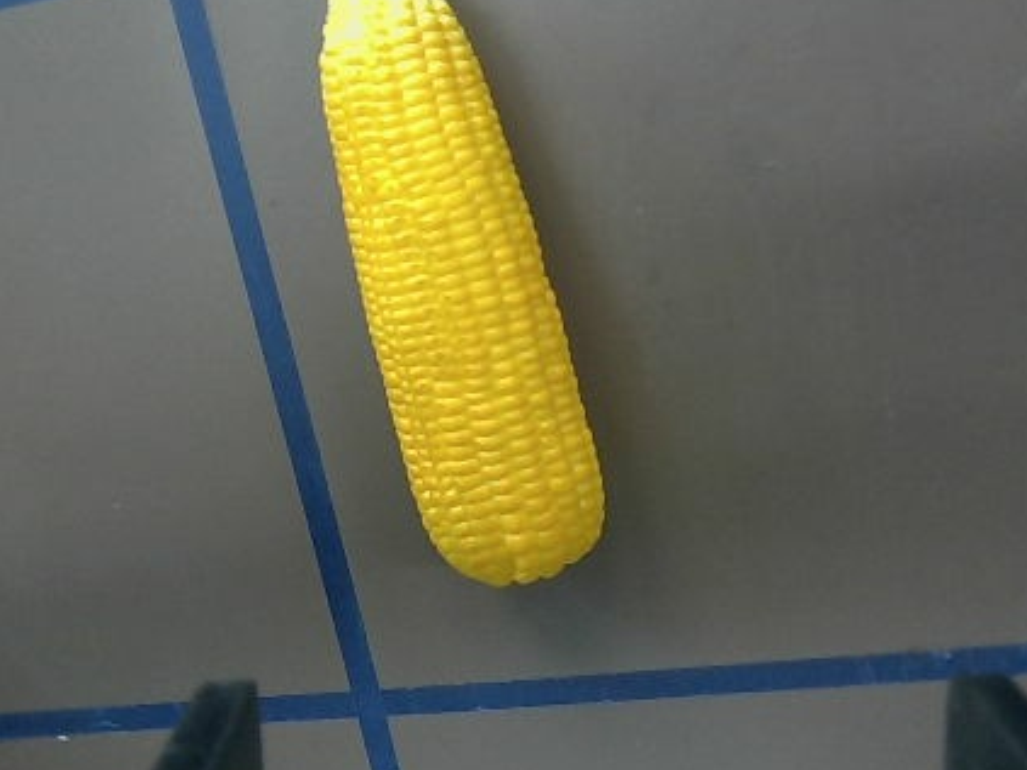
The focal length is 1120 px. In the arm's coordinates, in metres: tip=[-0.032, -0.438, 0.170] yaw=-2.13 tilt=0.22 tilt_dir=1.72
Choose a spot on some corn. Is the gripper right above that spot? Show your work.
Corn: at (464, 321)
Going straight down, the gripper lands at: (648, 360)
Offset right in the image ~ -0.044 m
Offset up in the image ~ 0.021 m
Image right, in the arm's axes = (cos(yaw), sin(yaw)) = (cos(-2.13), sin(-2.13)) = (-0.531, -0.848)
Image up, in the arm's axes = (-sin(yaw), cos(yaw)) = (0.848, -0.531)
Move = offset right * image right + offset up * image up = -0.044 * (-0.531, -0.848) + 0.021 * (0.848, -0.531) = (0.041, 0.026) m
New position = tip + move = (-0.032, -0.438) + (0.041, 0.026) = (0.009, -0.412) m
Length of the move = sqrt(0.041**2 + 0.026**2) = 0.049 m
Lined up (within 0.02 m)? 0.049 >= 0.02, so no
